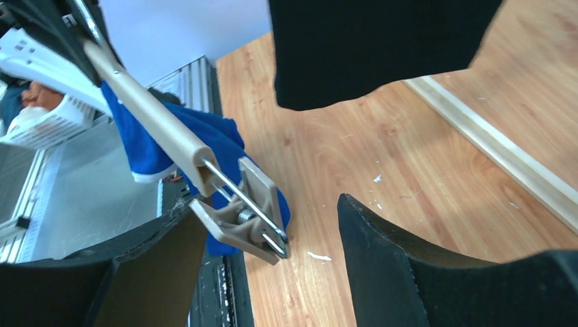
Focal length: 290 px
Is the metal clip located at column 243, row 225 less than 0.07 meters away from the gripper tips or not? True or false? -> true
